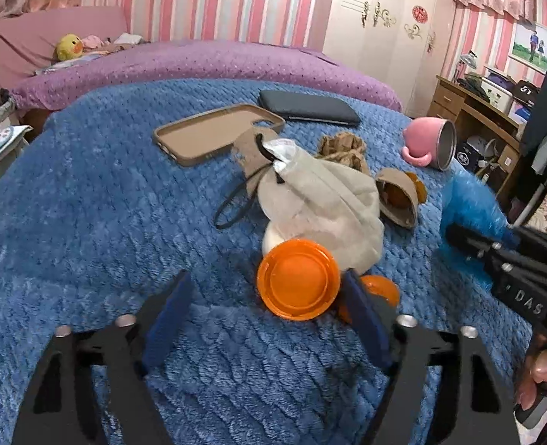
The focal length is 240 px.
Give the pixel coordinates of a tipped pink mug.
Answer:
(430, 144)

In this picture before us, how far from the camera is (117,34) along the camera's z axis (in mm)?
1502

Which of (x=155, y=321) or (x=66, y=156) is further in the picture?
(x=66, y=156)

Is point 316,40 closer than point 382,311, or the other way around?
point 382,311

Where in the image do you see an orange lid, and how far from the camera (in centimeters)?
[299, 279], 11.3 centimeters

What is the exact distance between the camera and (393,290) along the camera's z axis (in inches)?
4.69

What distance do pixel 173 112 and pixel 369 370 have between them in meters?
0.322

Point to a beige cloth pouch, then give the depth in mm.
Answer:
[324, 206], 124 mm

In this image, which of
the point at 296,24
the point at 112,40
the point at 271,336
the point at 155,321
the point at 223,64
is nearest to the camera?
the point at 155,321

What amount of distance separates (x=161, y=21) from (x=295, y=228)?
301.0 centimetres

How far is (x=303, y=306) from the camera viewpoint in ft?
0.359

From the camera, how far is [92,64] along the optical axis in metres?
0.771

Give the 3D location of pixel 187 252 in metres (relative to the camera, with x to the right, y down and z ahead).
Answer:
(-0.051, 0.018, 0.136)

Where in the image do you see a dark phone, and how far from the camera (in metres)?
(308, 107), 0.313 metres

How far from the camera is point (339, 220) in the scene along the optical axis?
126mm

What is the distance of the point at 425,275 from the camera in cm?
15.2

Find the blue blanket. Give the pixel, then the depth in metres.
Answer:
(91,217), 0.134 metres

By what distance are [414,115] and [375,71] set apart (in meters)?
0.787

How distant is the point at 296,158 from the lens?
12.3cm

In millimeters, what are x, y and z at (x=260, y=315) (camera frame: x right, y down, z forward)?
(-6, 47, 113)

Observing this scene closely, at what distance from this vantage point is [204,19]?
72.15 inches

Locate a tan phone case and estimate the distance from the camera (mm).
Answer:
(215, 132), 240 mm

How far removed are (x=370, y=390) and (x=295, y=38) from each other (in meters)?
2.988
